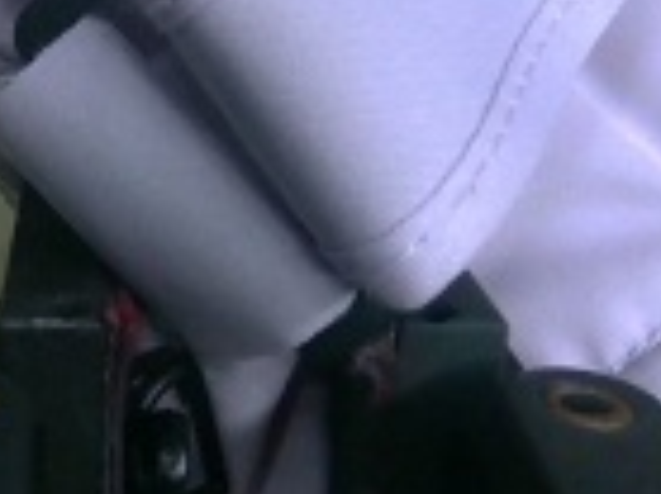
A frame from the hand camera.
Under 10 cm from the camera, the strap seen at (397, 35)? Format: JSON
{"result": true}

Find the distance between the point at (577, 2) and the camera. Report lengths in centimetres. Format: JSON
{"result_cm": 9.2}

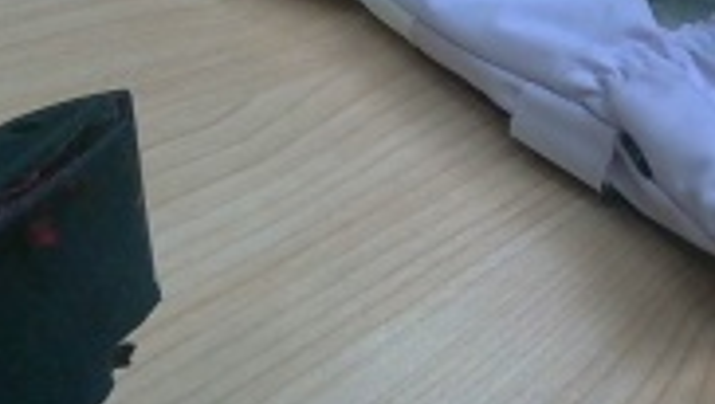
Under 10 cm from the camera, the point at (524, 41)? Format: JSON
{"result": false}

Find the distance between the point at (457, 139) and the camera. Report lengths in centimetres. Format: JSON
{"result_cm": 20.9}

